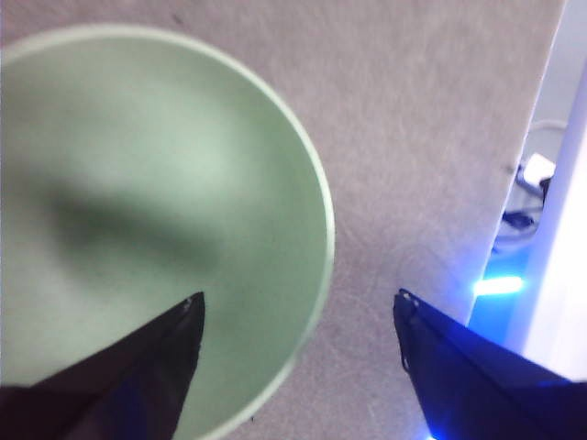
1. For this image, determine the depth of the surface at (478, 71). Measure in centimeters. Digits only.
27.5
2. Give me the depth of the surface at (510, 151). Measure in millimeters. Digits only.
272
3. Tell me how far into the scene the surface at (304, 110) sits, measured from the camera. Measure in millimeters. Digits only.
252
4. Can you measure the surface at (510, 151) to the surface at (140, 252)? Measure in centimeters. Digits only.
23.3
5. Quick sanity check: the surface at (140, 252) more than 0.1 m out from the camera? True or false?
True
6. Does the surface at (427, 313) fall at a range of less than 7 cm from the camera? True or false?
False
